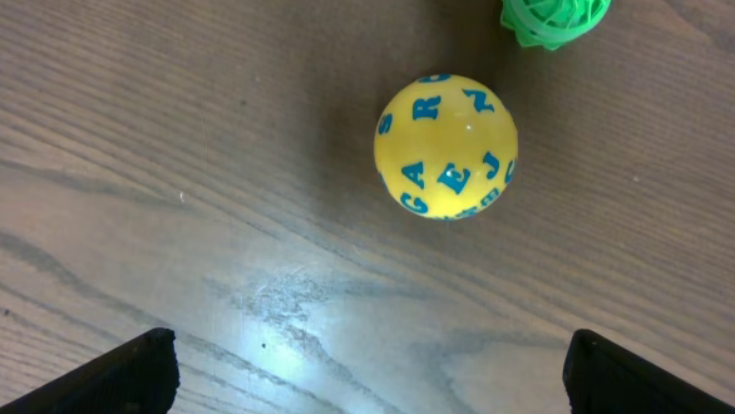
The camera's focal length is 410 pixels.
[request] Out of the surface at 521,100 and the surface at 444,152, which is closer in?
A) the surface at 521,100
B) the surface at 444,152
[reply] B) the surface at 444,152
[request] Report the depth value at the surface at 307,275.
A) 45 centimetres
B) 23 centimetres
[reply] B) 23 centimetres
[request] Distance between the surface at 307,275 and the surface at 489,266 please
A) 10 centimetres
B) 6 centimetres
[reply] A) 10 centimetres
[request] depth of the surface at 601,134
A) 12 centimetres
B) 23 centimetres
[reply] B) 23 centimetres
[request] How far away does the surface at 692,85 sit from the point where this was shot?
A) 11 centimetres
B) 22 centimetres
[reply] B) 22 centimetres
